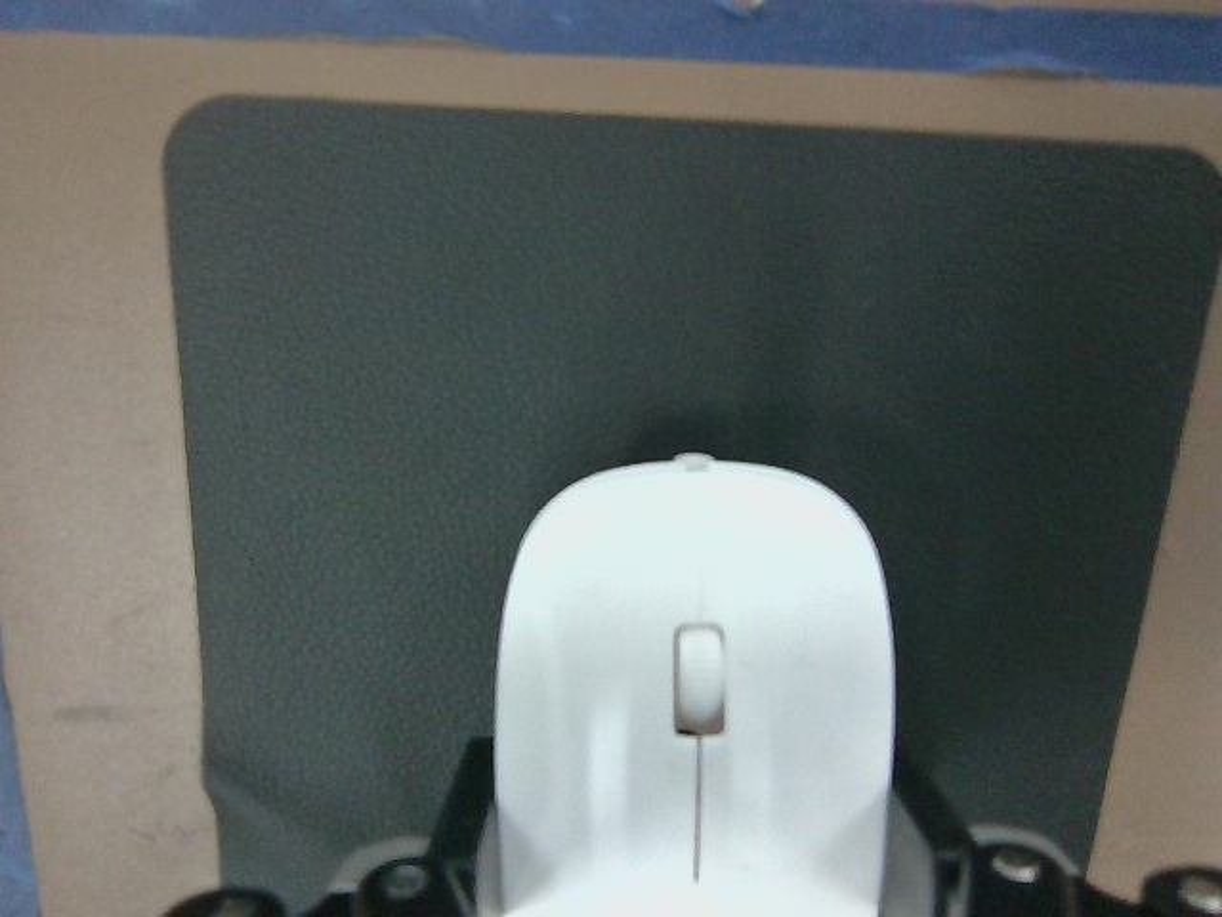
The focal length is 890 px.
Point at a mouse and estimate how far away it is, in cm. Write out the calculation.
Location: (697, 658)
Opposite edges: (497, 684), (892, 684)
Size in the image = 892 − 497 = 395 px
Actual size ≈ 5.6 cm
Depth = focal length × actual size / size in the image = 890 × 5.6 / 395 = 12.6 cm
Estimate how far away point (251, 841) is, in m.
0.169
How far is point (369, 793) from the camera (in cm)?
16.6
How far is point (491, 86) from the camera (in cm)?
13.6
